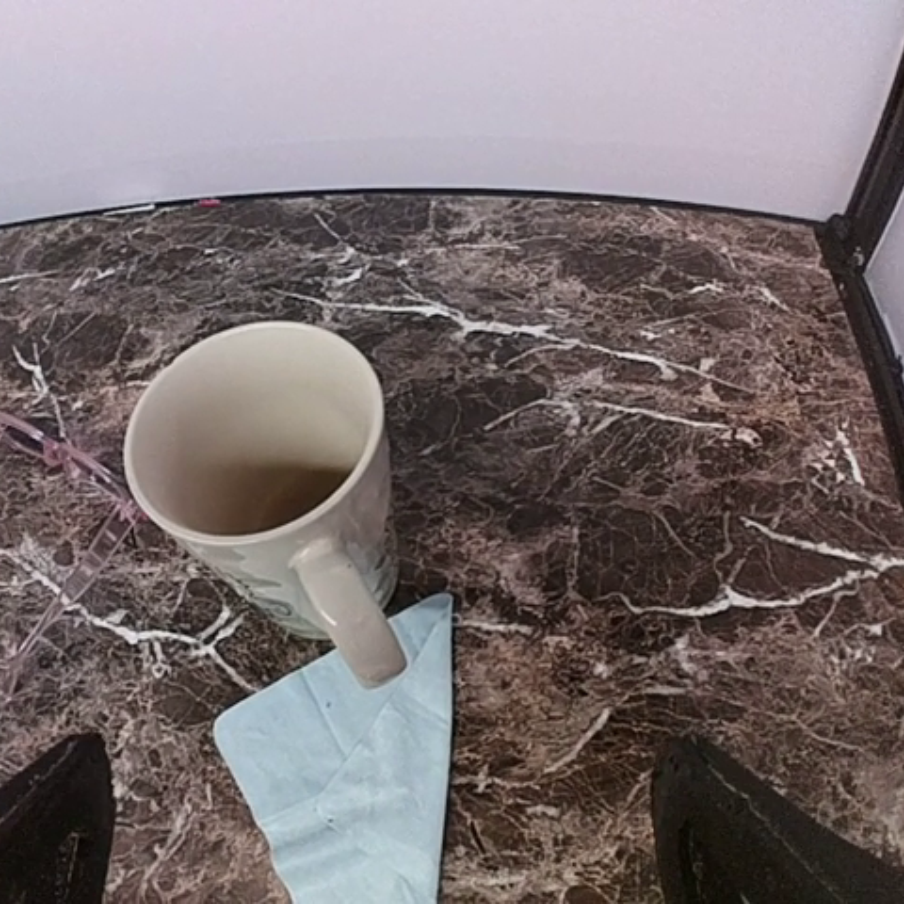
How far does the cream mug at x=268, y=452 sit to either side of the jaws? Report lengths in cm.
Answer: Estimate: 4.9 centimetres to the left.
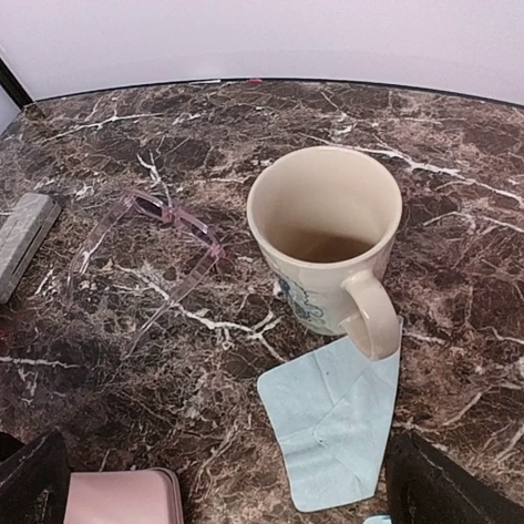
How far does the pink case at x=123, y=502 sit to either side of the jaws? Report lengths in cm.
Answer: Estimate: 8.3 centimetres to the left.
